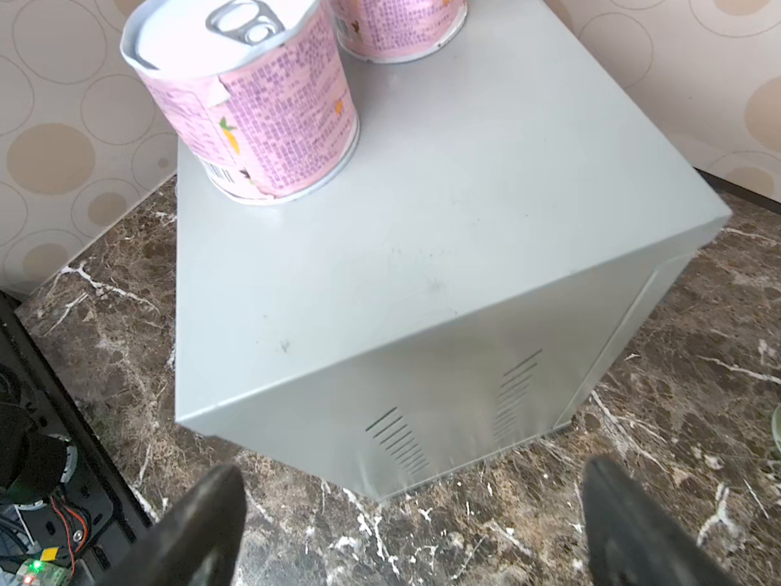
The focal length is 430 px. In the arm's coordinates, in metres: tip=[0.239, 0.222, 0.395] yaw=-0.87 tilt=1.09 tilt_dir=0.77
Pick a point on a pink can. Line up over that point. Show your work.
Pink can: at (250, 84)
Spot straight below the gripper: (464, 541)
Error right in the picture: about -0.050 m
Error up in the picture: about 0.109 m
Picture right, in the arm's axes = (cos(yaw), sin(yaw)) = (cos(-0.87), sin(-0.87)) = (0.645, -0.764)
Picture up, in the arm's axes = (-sin(yaw), cos(yaw)) = (0.764, 0.645)
Move = error right * picture right + error up * picture up = -0.050 * (0.645, -0.764) + 0.109 * (0.764, 0.645) = (0.051, 0.109) m
Target = tip + move = (0.239, 0.222) + (0.051, 0.109) = (0.290, 0.331) m
Distance to move = sqrt(0.051^2 + 0.109^2) = 0.120 m
Lined up before the move (within 0.02 m)? 0.120 >= 0.02, so no
